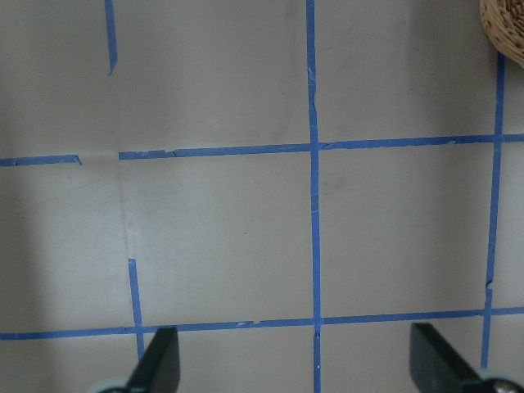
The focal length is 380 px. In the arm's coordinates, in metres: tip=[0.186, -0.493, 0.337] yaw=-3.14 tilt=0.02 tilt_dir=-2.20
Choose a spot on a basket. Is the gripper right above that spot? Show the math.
Basket: pixel (501, 15)
Going straight down, the gripper lands at: (270, 216)
Error right in the image ≈ 0.243 m
Error up in the image ≈ 0.219 m
Image right, in the arm's axes = (cos(yaw), sin(yaw)) = (cos(-3.14), sin(-3.14)) = (-1.000, -0.002)
Image up, in the arm's axes = (-sin(yaw), cos(yaw)) = (0.002, -1.000)
Move = error right * image right + error up * image up = 0.243 * (-1.000, -0.002) + 0.219 * (0.002, -1.000) = (-0.243, -0.219) m
Target = tip + move = (0.186, -0.493) + (-0.243, -0.219) = (-0.057, -0.712) m
Distance to move = sqrt((-0.243)^2 + (-0.219)^2) = 0.327 m
Lined up (within 0.02 m)? 0.327 >= 0.02, so no
